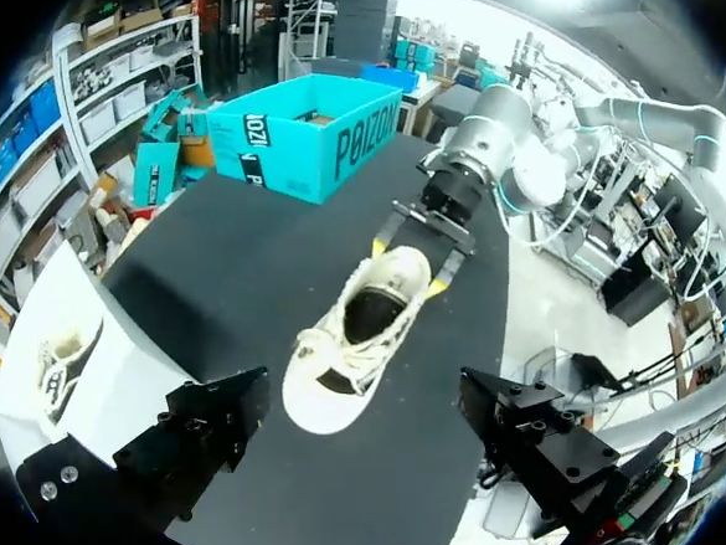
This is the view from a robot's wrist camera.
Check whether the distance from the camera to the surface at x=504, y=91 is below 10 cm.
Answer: Nope.
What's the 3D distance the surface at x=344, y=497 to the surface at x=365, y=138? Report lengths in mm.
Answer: Approx. 619 mm.
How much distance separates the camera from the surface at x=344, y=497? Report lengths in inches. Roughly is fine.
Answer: Approx. 8 in.
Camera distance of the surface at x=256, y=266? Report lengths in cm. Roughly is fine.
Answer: Approx. 37 cm.
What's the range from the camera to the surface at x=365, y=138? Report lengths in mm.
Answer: Approx. 517 mm.
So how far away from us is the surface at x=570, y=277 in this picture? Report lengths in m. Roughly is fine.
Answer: Approx. 1.64 m.
